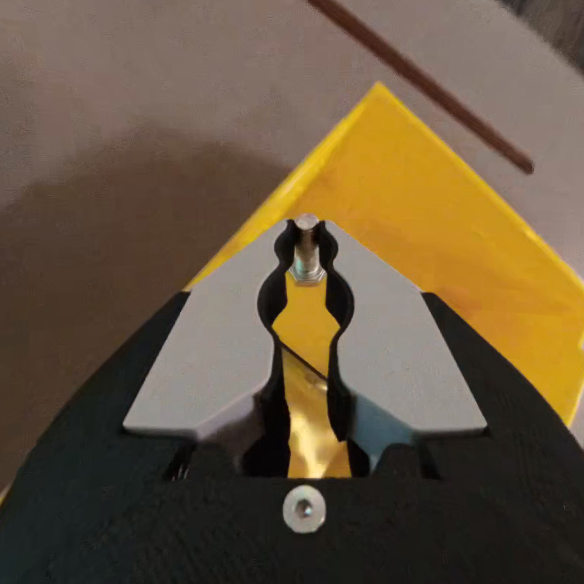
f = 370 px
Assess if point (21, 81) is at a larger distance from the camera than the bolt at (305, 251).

Yep.

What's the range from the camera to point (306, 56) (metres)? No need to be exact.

0.30 metres, roughly.

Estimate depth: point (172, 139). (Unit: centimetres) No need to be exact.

Approximately 26 centimetres.

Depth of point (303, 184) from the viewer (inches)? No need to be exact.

That's 8 inches.

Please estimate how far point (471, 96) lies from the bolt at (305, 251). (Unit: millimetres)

Approximately 332 millimetres.

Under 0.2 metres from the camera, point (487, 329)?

Nope.

